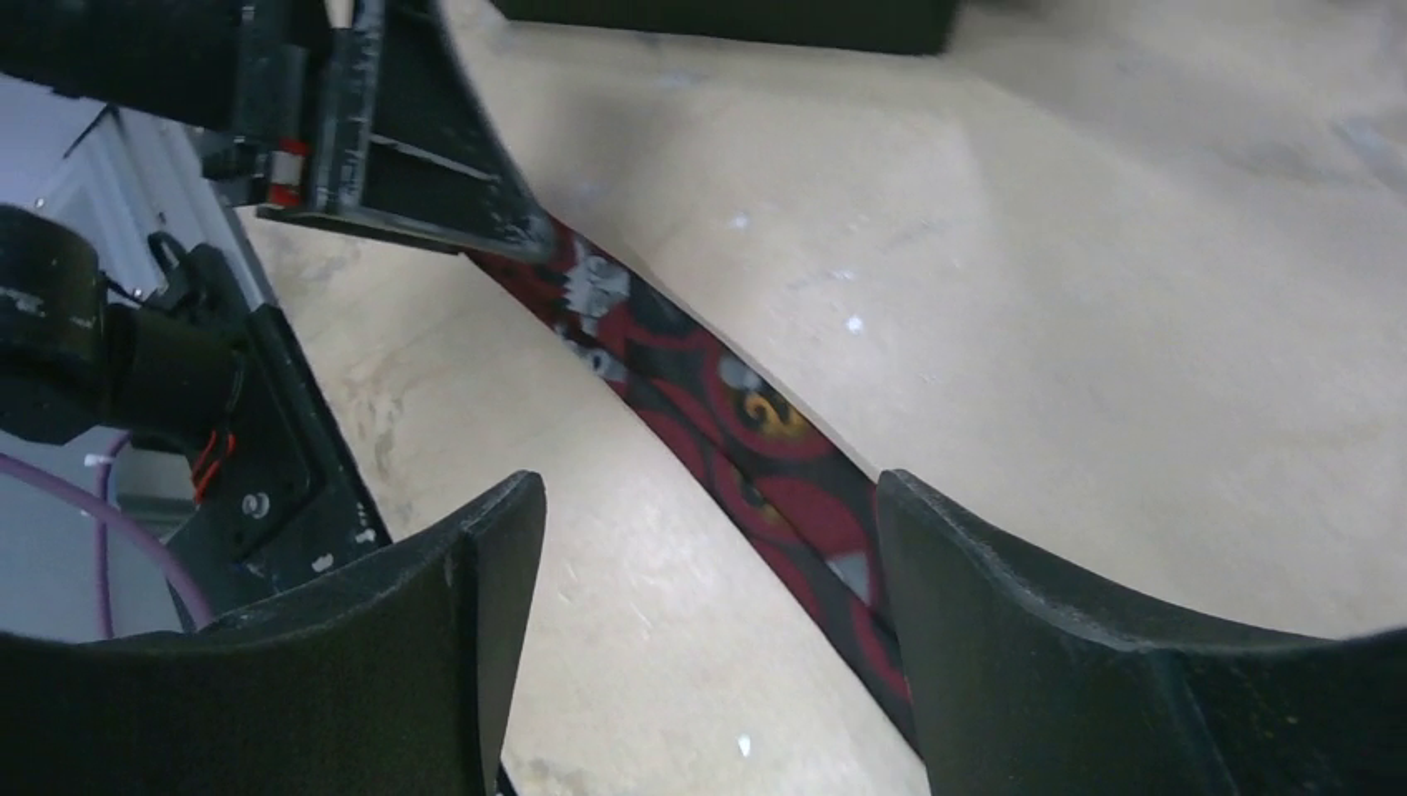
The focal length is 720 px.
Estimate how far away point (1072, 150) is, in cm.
26.6
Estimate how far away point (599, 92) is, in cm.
35.8
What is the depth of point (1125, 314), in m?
0.248
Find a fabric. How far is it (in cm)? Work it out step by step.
Pixel: (793, 493)
Opposite edges: (704, 488), (793, 406)
Apparent size = √((793 − 704)² + (488 − 406)²) = 121 px
True size ≈ 4.9 cm
Depth = focal length × true size / apparent size = 720 × 4.9 / 121 = 29.2 cm
